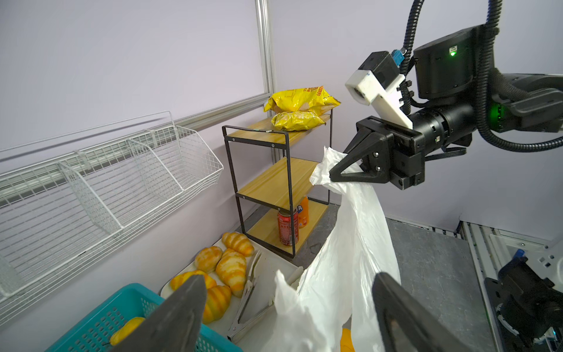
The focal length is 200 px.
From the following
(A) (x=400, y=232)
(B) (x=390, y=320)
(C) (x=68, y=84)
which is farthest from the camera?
(A) (x=400, y=232)

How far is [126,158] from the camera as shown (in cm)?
43.3

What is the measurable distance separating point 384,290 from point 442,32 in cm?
69.8

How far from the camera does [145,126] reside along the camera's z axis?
455 millimetres

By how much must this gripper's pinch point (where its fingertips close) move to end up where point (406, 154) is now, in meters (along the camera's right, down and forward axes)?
(0.145, -0.072, 0.139)

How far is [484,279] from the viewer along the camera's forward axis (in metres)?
0.508

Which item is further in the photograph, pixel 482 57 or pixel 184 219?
pixel 184 219

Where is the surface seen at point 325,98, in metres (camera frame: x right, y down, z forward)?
(0.121, -0.205, 0.579)

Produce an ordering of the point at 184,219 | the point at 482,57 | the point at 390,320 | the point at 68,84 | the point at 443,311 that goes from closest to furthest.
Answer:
1. the point at 390,320
2. the point at 482,57
3. the point at 68,84
4. the point at 443,311
5. the point at 184,219

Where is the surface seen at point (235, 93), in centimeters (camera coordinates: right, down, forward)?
(-16.9, -25.8, 68.2)

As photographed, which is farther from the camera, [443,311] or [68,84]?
[443,311]

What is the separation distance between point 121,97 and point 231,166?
0.927 feet

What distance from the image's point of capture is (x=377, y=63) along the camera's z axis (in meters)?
0.205

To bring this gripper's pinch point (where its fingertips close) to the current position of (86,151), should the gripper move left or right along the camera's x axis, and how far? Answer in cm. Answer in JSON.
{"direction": "left", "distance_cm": 36.3}

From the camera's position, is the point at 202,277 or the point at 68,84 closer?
the point at 202,277

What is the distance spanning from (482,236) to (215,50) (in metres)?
0.982

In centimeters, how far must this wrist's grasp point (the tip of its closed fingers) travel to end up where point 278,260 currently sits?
53.5

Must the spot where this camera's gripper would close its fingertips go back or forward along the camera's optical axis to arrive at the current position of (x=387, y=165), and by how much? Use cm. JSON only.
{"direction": "forward", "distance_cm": 16.0}

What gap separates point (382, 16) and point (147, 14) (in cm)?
60.9

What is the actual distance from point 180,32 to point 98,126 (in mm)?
291

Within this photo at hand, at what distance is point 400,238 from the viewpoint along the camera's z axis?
2.100 ft

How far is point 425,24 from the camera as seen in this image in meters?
0.533

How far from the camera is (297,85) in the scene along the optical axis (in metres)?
0.777

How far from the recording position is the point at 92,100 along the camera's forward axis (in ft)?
1.221

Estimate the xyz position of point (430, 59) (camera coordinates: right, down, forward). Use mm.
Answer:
(170, -123, 230)

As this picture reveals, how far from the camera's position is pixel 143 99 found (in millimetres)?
445

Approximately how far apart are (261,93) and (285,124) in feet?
1.271
